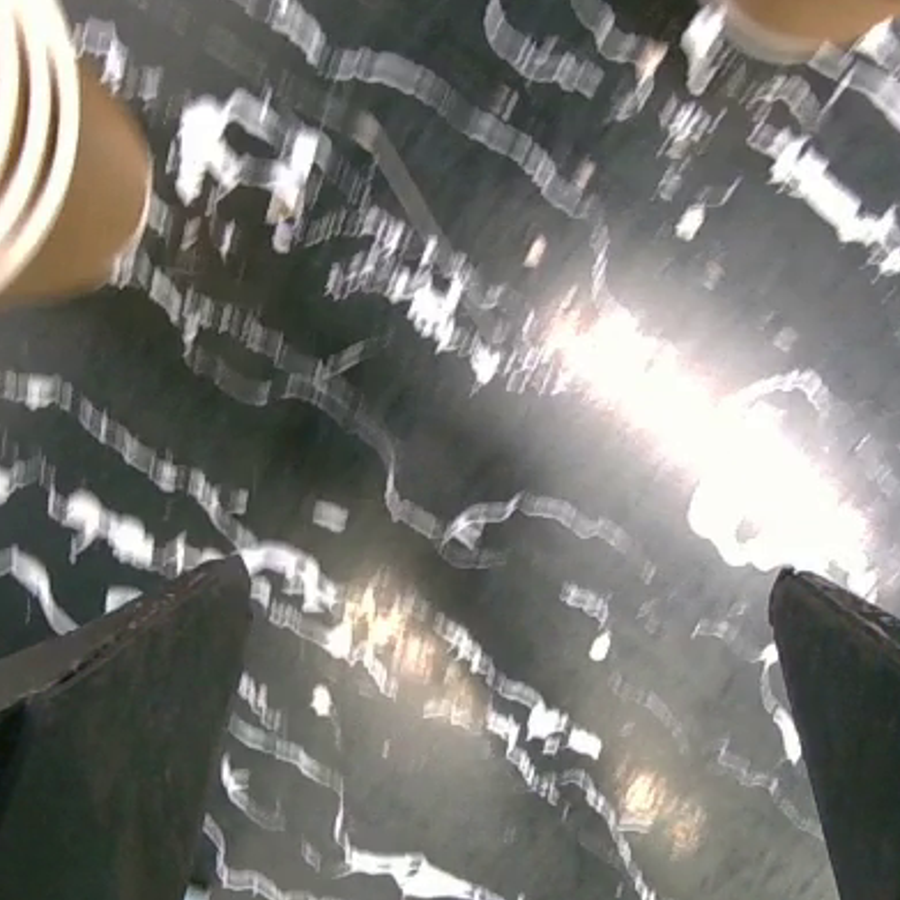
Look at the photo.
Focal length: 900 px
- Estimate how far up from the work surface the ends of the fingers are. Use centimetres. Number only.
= 13.5
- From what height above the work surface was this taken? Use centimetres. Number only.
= 28.0
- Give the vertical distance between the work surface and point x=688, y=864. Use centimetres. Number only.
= 0.0
